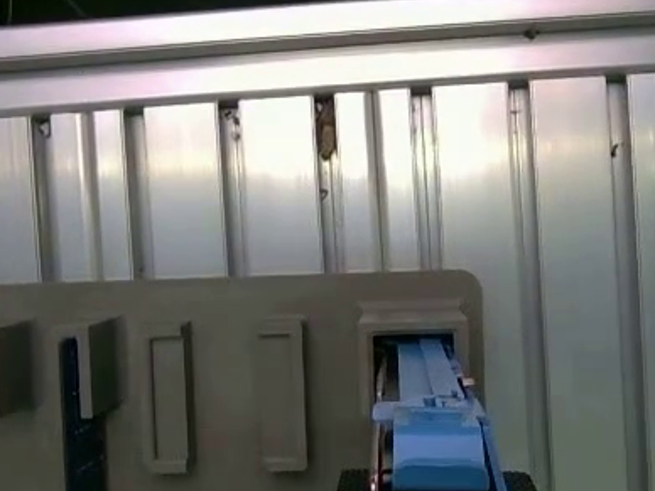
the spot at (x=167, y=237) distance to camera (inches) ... 11.2
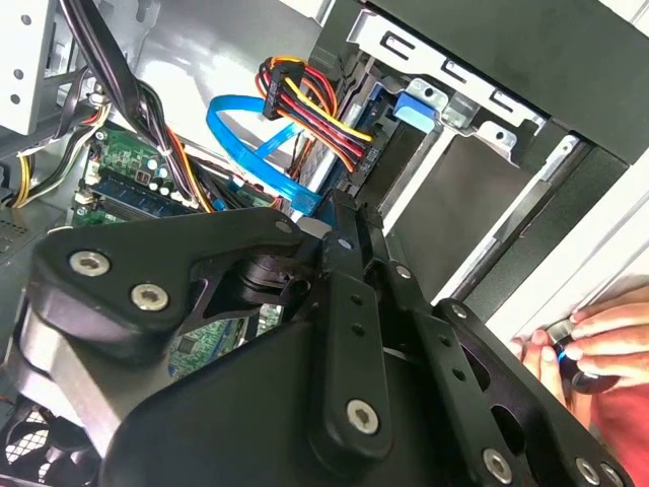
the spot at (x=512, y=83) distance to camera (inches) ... 5.6
